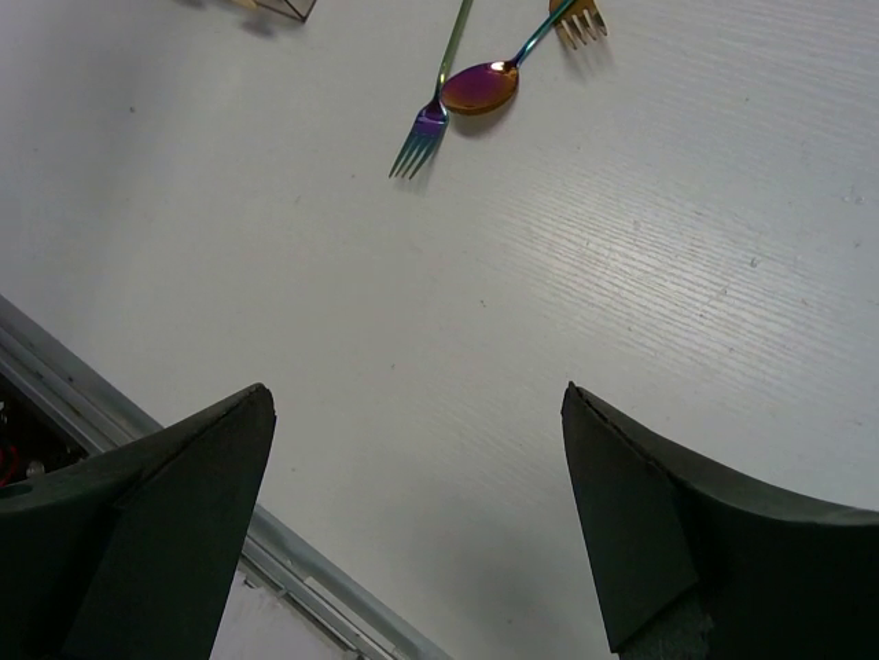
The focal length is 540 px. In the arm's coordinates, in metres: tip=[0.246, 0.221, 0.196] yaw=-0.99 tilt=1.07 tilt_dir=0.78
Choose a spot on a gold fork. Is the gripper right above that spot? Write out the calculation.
Gold fork: pixel (578, 24)
Spot straight below the gripper: (535, 408)
Error right in the image ≈ 0.035 m
Error up in the image ≈ 0.237 m
Image right, in the arm's axes = (cos(yaw), sin(yaw)) = (cos(-0.99), sin(-0.99)) = (0.549, -0.836)
Image up, in the arm's axes = (-sin(yaw), cos(yaw)) = (0.836, 0.549)
Move = error right * image right + error up * image up = 0.035 * (0.549, -0.836) + 0.237 * (0.836, 0.549) = (0.217, 0.101) m
Goal = tip + move = (0.246, 0.221) + (0.217, 0.101) = (0.463, 0.322) m
Length of the move = sqrt(0.217^2 + 0.101^2) = 0.239 m
Lined up (within 0.02 m)? 0.239 >= 0.02, so no
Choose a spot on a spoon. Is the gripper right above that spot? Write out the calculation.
Spoon: pixel (477, 90)
Spot straight below the gripper: (535, 408)
Error right in the image ≈ -0.027 m
Error up in the image ≈ 0.195 m
Image right, in the arm's axes = (cos(yaw), sin(yaw)) = (cos(-0.99), sin(-0.99)) = (0.549, -0.836)
Image up, in the arm's axes = (-sin(yaw), cos(yaw)) = (0.836, 0.549)
Move = error right * image right + error up * image up = -0.027 * (0.549, -0.836) + 0.195 * (0.836, 0.549) = (0.148, 0.130) m
Goal = tip + move = (0.246, 0.221) + (0.148, 0.130) = (0.394, 0.351) m
Length of the move = sqrt(0.148^2 + 0.130^2) = 0.197 m
Lined up (within 0.02 m)? 0.197 >= 0.02, so no
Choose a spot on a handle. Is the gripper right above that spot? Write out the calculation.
Handle: pixel (541, 30)
Spot straight below the gripper: (535, 408)
Error right in the image ≈ 0.011 m
Error up in the image ≈ 0.238 m
Image right, in the arm's axes = (cos(yaw), sin(yaw)) = (cos(-0.99), sin(-0.99)) = (0.549, -0.836)
Image up, in the arm's axes = (-sin(yaw), cos(yaw)) = (0.836, 0.549)
Move = error right * image right + error up * image up = 0.011 * (0.549, -0.836) + 0.238 * (0.836, 0.549) = (0.205, 0.121) m
Goal = tip + move = (0.246, 0.221) + (0.205, 0.121) = (0.451, 0.342) m
Length of the move = sqrt(0.205^2 + 0.121^2) = 0.238 m
Lined up (within 0.02 m)? 0.238 >= 0.02, so no
